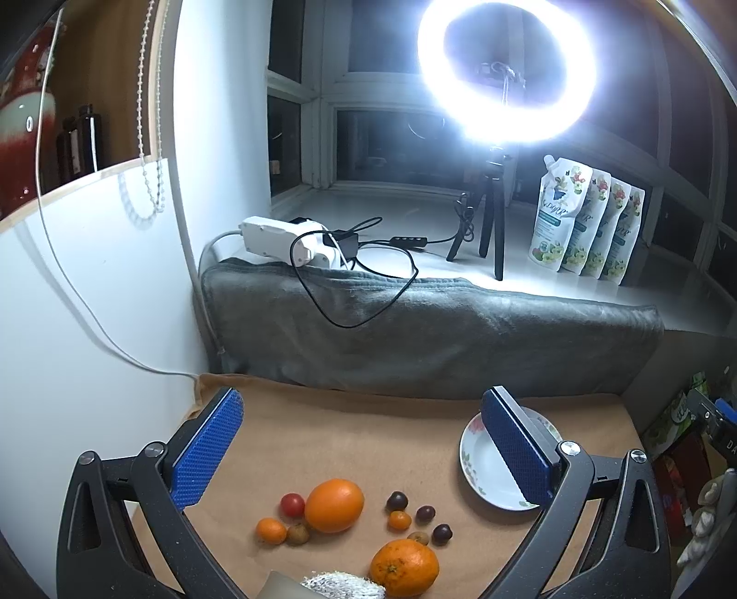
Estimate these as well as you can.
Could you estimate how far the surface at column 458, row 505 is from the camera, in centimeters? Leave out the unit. 29.2
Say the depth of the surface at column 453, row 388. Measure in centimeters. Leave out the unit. 40.2
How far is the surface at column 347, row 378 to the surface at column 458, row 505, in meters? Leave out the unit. 0.244
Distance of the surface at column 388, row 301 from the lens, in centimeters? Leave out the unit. 36.1
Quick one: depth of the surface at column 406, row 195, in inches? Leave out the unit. 37.9
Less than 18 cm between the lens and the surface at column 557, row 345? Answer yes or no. no
